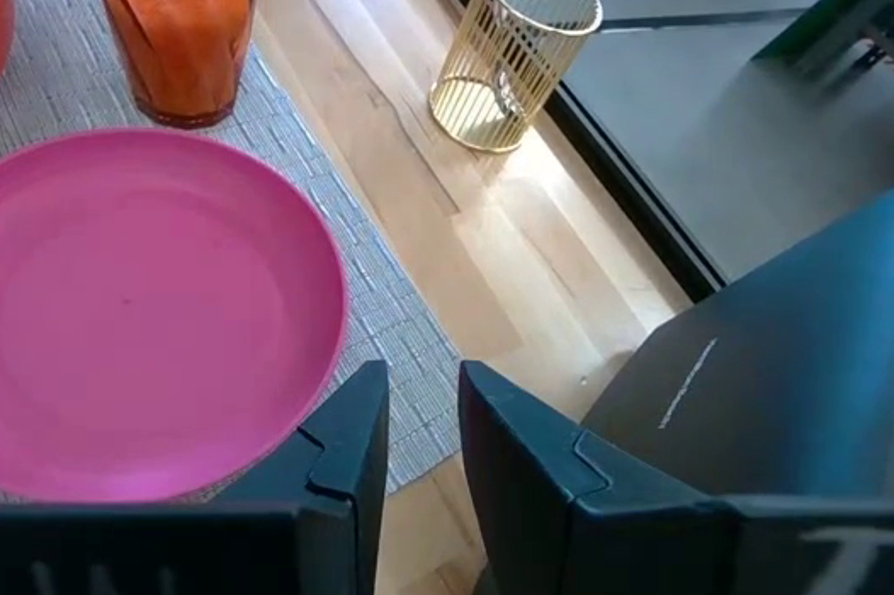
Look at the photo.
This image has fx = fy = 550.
1. I'm aiming for the plate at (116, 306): left or right from here?
left
2. In the gripper's camera frame: up or down to point at the grey placemat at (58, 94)?
up
3. how much do we shift the wrist sideways to center the fingers on the grey placemat
Report lengths in m.
left 0.205
4. How far away along the pointing direction is the plate from the gripper fingertips? Report lengths in m. Digits only.
0.154
5. What's the along-axis gap between the gripper tips and the grey placemat? Report lengths in m. Digits only.
0.253
